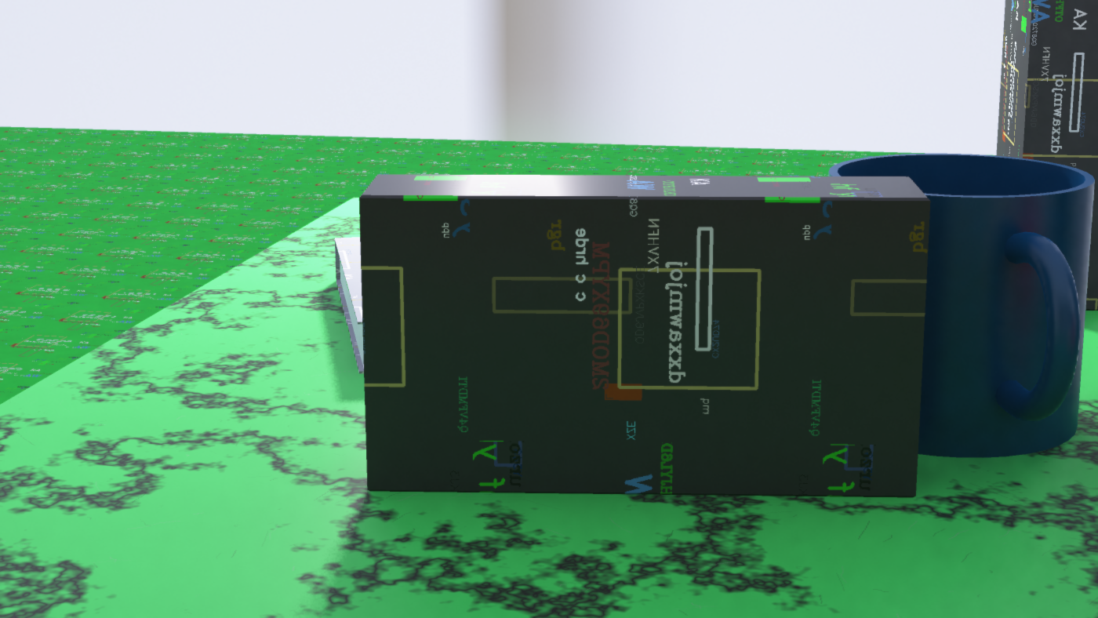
Q1. Depth to the box near column 643, row 334, please. Measure in inches. Answer in JSON.
A1. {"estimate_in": 21.8}

Q2. distance camera the mug near column 998, row 299
Measure in inches. Answer in JSON.
A2. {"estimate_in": 23.2}

Q3. Let me know the depth of the surface at column 664, row 305. Measure in inches. Answer in JSON.
A3. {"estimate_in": 21.7}

Q4. Checking: how far is the surface at column 659, row 429 from my camera right now in inches? Answer in JSON.
A4. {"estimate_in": 22.1}

Q5. the depth at the surface at column 1068, row 161 in inches? Answer in JSON.
A5. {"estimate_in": 30.8}

Q6. So how far away from us is the surface at column 665, row 520 in this picture in inches? Answer in JSON.
A6. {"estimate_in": 21.5}

Q7. Can you tell how far the surface at column 392, row 445 is from the camera in inches? Answer in JSON.
A7. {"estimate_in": 22.3}

Q8. Between the box near column 643, row 334 and the mug near column 998, row 299, what's the distance in inches? Answer in JSON.
A8. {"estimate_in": 4.9}

